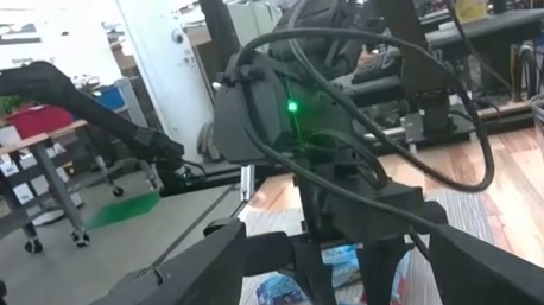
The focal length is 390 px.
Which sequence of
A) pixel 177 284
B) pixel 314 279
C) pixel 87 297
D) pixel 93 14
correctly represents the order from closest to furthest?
pixel 177 284 → pixel 314 279 → pixel 87 297 → pixel 93 14

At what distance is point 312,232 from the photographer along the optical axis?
29.1cm

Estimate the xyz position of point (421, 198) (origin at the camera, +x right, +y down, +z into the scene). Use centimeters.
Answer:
(10.3, 3.2, 25.9)

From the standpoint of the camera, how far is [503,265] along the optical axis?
0.243 ft

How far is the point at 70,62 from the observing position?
4206 mm

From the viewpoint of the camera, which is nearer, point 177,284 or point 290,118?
point 177,284

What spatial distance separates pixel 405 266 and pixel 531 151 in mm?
331

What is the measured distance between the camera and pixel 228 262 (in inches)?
3.46

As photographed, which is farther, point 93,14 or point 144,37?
point 93,14

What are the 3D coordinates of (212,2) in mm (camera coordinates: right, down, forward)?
(-105, -267, 716)

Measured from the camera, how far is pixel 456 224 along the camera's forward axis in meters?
0.431

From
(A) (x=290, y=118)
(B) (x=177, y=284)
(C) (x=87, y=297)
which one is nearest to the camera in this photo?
(B) (x=177, y=284)

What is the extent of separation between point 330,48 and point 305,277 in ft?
0.569

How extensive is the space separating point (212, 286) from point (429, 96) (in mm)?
693

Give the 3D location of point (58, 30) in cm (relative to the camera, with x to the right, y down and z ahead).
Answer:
(-216.4, -124.4, 418.0)

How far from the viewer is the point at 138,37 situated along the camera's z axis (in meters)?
3.717

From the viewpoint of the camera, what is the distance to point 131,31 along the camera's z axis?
3677 millimetres

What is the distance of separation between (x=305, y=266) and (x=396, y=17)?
1.433 feet

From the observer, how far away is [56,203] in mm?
3655

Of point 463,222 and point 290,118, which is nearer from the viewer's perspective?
point 290,118

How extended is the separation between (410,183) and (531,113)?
0.278 metres

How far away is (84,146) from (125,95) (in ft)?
1.945

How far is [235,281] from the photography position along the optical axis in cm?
9.3
